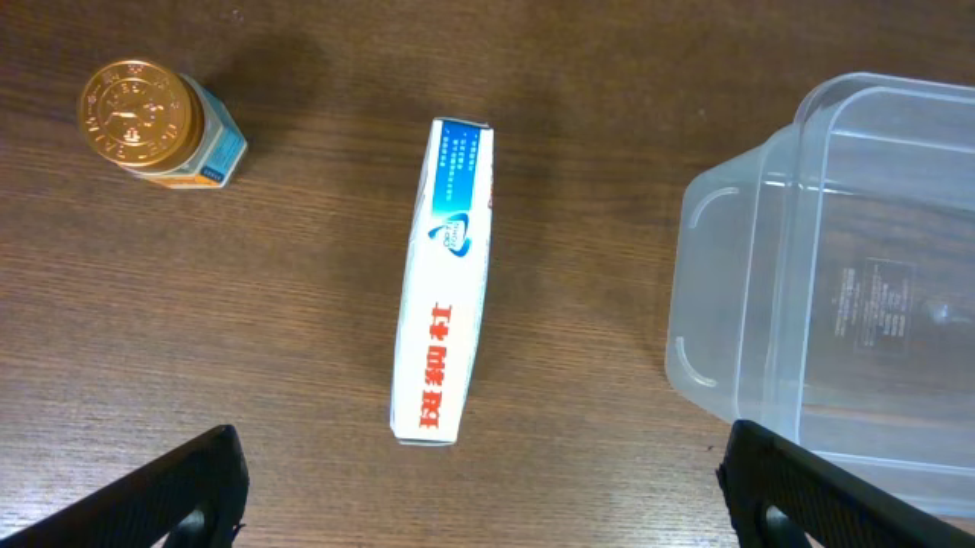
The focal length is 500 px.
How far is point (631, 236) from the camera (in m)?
0.245
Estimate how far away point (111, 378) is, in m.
0.221
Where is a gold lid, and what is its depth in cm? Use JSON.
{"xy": [140, 111], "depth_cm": 17.3}
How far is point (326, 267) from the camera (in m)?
0.230
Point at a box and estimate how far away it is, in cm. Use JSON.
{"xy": [445, 279], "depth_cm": 18.7}
